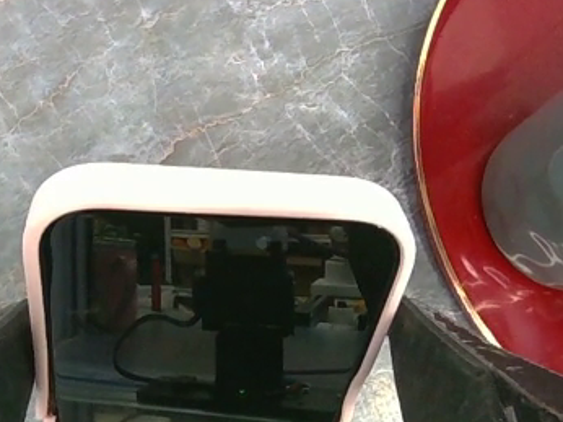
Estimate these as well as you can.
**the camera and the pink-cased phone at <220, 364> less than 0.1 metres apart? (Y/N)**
N

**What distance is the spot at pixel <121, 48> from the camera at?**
0.302 metres

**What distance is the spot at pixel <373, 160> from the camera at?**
0.311 metres

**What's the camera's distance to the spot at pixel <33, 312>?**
0.123 metres

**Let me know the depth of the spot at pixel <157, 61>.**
0.304 metres

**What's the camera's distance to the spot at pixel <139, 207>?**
0.112 metres

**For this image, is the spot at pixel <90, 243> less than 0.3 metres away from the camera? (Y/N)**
Y

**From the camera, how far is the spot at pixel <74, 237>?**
0.114 metres

